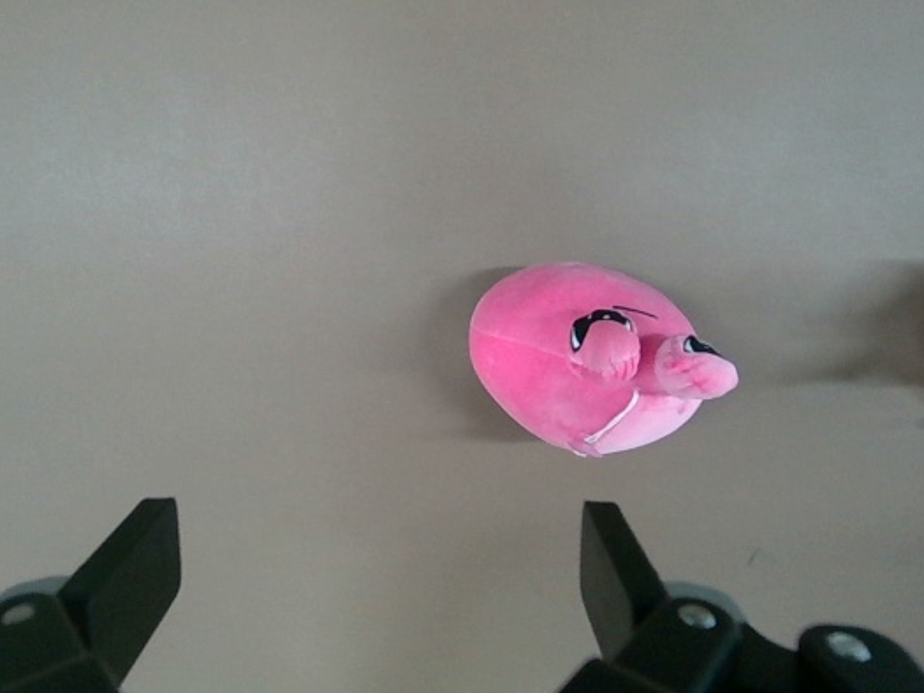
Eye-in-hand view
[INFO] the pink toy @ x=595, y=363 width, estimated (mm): 172
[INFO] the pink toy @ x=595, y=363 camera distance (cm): 44
